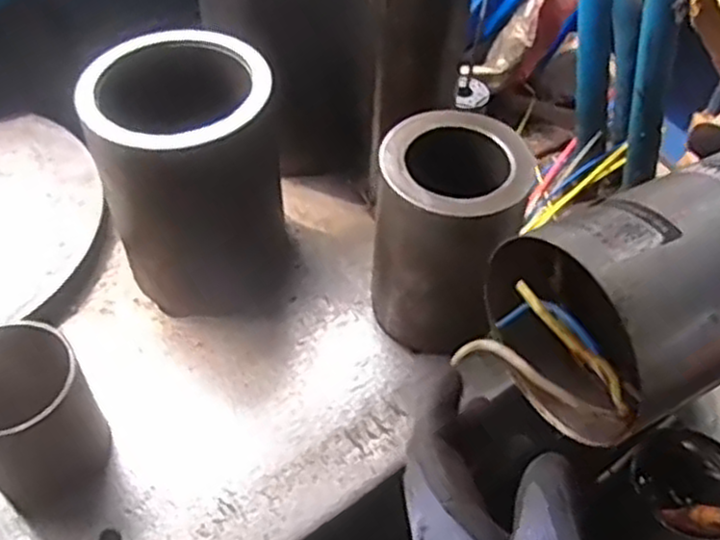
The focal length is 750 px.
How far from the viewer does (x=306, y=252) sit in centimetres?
55.1

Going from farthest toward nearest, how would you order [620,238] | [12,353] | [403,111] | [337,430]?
[403,111], [337,430], [12,353], [620,238]

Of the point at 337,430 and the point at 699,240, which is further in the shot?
the point at 337,430

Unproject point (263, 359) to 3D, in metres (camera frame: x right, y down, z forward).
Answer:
(-0.065, 0.060, 0.497)

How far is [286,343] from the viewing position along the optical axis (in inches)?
19.87

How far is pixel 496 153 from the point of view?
1.434ft

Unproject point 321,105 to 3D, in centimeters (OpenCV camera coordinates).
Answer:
(-3.0, -12.9, 58.8)

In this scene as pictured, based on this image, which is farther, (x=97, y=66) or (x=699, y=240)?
(x=97, y=66)

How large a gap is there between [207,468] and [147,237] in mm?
151

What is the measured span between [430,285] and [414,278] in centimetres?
1.1

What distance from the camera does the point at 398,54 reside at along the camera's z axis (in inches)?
19.19

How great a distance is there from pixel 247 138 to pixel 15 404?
0.696ft

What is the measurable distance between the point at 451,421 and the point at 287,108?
318 mm

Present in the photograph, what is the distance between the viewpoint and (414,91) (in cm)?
51.0

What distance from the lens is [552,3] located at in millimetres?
756

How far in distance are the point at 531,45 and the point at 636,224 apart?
0.508m

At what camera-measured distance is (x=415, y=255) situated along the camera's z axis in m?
0.434

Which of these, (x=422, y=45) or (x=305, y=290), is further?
(x=305, y=290)

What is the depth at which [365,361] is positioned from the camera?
49.6 cm

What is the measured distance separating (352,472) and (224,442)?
81mm

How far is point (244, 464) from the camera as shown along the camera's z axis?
1.469ft

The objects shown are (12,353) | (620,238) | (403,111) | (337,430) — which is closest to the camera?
(620,238)

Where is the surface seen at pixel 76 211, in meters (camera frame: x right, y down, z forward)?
(-0.210, -0.043, 0.551)
